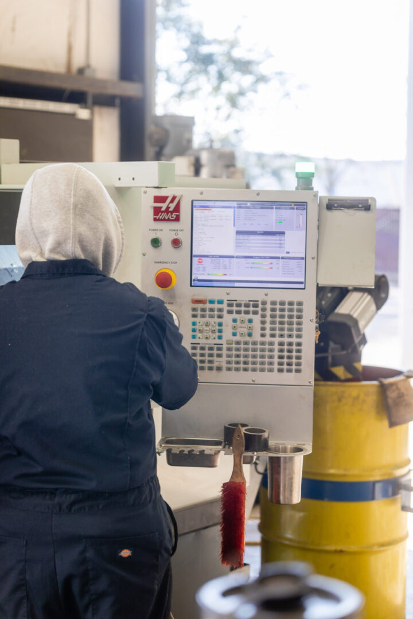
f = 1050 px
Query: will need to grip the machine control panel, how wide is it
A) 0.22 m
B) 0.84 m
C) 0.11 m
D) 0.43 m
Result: D
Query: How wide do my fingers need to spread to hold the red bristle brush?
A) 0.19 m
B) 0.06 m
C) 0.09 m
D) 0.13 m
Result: B
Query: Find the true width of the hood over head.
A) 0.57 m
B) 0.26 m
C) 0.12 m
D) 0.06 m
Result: B
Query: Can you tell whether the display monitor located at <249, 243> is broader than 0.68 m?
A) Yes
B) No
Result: B
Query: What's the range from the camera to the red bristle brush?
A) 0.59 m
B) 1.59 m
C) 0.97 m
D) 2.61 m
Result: D
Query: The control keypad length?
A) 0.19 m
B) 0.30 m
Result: B
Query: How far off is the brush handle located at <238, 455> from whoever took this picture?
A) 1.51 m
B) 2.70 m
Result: B
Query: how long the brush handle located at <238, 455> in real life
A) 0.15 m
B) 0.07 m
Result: A
